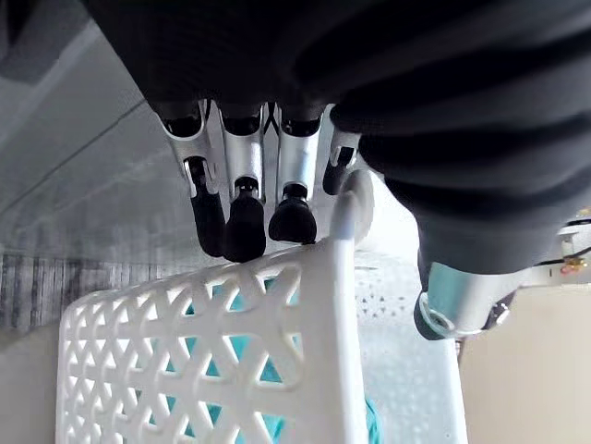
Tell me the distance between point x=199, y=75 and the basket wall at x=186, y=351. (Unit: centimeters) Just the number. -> 10.4
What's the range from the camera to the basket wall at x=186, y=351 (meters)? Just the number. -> 0.117
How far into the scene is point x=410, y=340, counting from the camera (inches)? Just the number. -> 9.9
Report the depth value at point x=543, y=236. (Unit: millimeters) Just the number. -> 61
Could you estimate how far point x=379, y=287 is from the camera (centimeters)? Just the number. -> 27.0
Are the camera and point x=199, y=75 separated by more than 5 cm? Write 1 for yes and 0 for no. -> 1
